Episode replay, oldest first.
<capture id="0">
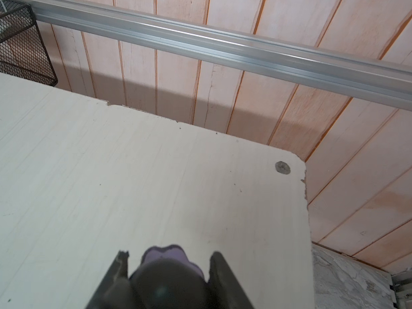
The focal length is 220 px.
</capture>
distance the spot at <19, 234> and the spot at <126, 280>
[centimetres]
Roughly 12.7 cm
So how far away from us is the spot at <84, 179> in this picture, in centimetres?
Roughly 17.2 cm
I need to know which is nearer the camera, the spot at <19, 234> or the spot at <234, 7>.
The spot at <19, 234>
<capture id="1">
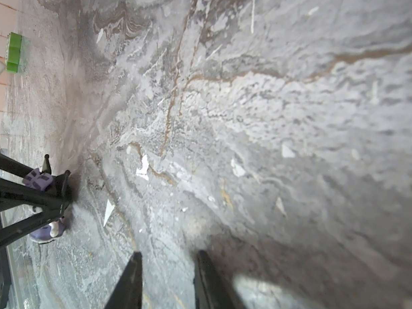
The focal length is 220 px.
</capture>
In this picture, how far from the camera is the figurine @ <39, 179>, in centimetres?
Roughly 15.9 cm
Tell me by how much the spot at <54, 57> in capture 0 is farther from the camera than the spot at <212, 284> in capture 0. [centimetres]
Roughly 32.8 cm
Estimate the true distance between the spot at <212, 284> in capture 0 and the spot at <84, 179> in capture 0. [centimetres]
Roughly 13.8 cm
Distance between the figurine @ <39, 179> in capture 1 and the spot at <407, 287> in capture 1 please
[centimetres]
Roughly 20.2 cm
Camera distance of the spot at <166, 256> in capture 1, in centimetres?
Roughly 11.6 cm
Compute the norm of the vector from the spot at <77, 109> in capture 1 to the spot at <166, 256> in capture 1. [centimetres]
Roughly 15.5 cm
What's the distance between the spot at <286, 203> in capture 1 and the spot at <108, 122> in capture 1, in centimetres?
Roughly 13.0 cm
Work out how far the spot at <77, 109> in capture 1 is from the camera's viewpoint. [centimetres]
Roughly 19.4 cm
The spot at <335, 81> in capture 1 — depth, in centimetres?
Roughly 7.4 cm
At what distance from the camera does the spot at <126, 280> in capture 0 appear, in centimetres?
Roughly 7.1 cm
